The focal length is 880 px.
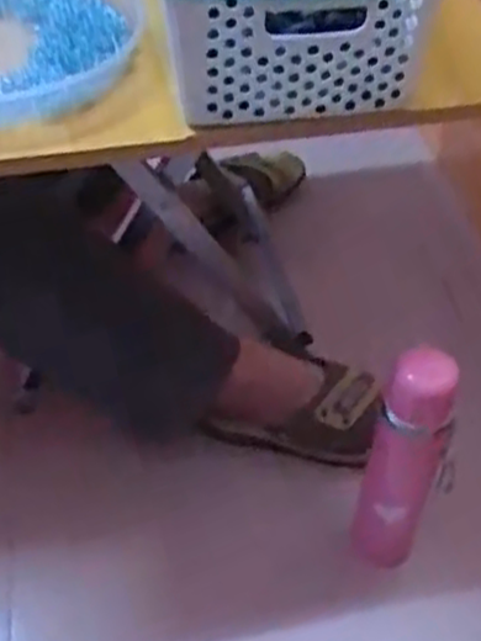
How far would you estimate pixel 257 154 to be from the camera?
127.6 cm

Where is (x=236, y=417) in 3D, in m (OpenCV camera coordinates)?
(-0.005, 0.111, 1.018)

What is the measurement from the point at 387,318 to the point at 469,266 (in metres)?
0.166

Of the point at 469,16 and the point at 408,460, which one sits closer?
the point at 469,16

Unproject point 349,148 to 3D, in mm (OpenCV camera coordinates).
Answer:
(176, -277, 1404)

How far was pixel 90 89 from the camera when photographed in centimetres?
63.0

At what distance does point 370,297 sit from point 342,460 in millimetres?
538

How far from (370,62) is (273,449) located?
551mm

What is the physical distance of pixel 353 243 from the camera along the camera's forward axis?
1423 mm

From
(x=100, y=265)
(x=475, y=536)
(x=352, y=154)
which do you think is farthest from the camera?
(x=475, y=536)

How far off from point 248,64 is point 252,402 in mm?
508

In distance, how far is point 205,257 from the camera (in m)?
0.986

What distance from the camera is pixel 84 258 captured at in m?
0.926

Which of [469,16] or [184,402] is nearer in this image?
[469,16]

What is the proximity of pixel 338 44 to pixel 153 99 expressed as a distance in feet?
0.467

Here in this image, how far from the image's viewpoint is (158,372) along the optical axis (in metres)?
1.000

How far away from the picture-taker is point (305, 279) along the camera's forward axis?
4.778 ft

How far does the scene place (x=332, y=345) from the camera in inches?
60.83

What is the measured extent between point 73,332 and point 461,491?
96.4 cm

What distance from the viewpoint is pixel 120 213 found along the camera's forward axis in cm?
88.5

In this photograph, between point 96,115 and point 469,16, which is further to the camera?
point 469,16

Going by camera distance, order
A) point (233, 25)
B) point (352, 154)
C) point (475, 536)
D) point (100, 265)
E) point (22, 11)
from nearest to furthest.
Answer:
point (233, 25), point (22, 11), point (100, 265), point (352, 154), point (475, 536)

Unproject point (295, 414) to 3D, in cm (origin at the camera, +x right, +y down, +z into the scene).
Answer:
(6.3, 10.7, 100.7)
